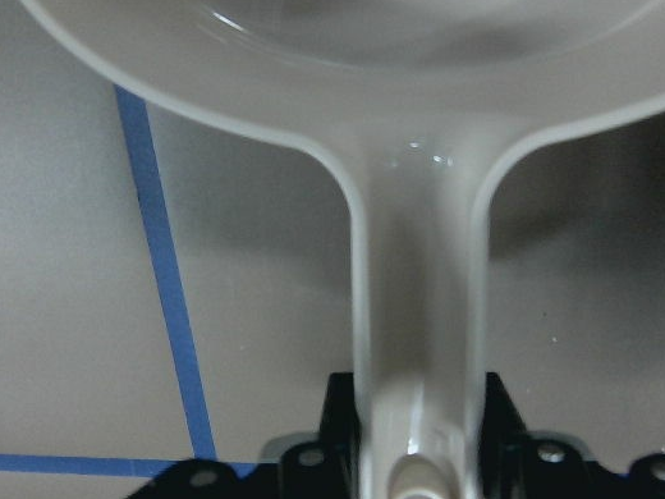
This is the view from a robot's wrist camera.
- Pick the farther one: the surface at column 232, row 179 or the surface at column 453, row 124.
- The surface at column 232, row 179.
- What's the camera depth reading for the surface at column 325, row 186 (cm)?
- Roughly 20.1 cm.
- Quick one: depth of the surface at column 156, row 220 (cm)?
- Roughly 21.6 cm.
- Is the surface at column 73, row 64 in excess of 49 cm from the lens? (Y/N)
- N.
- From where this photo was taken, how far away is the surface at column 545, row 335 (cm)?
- Roughly 20.7 cm.
